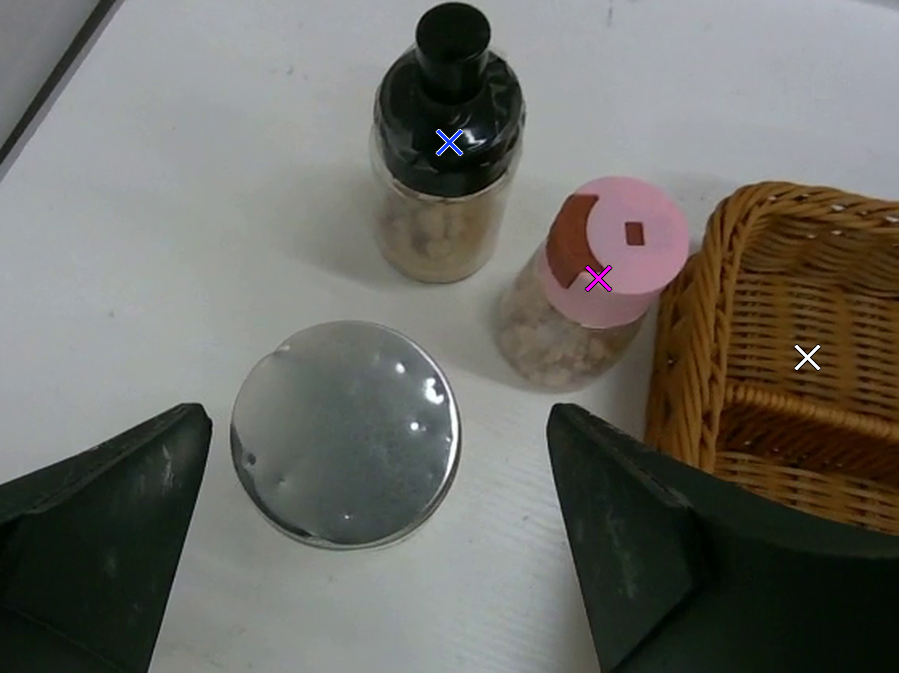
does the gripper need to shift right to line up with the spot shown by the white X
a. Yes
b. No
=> a. Yes
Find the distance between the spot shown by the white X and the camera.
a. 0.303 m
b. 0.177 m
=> a. 0.303 m
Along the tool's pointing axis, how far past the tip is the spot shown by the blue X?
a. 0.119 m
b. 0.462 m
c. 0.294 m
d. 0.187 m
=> a. 0.119 m
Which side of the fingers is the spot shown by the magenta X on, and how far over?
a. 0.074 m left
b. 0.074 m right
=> b. 0.074 m right
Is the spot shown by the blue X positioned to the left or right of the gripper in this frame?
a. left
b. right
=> b. right
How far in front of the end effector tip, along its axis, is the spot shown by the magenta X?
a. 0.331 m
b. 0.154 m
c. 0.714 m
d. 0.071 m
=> d. 0.071 m
